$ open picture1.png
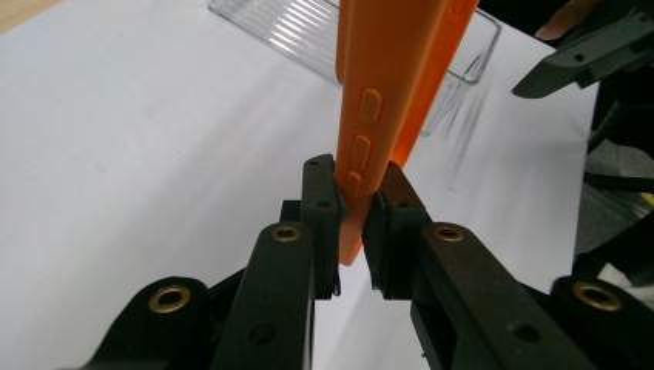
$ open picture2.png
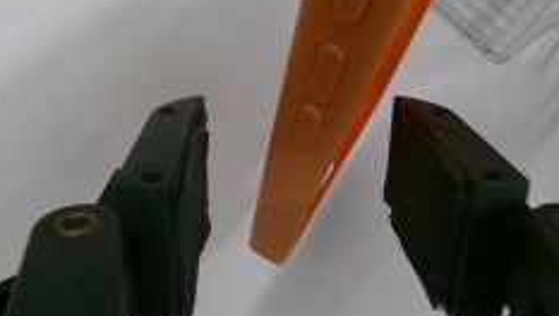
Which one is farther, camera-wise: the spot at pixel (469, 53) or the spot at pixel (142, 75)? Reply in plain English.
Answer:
The farther one is the spot at pixel (469, 53).
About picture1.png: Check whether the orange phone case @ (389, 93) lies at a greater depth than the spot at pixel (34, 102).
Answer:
No.
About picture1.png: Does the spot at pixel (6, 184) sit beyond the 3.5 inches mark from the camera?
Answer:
Yes.
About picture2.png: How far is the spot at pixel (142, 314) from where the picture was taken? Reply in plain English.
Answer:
The camera is 3.4 inches from the spot at pixel (142, 314).
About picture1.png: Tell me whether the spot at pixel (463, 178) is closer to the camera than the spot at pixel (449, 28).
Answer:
No.
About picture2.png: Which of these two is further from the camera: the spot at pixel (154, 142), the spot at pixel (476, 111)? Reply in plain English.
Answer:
The spot at pixel (476, 111) is farther.
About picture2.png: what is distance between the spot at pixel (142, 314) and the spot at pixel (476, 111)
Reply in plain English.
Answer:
It's about 7.9 inches.
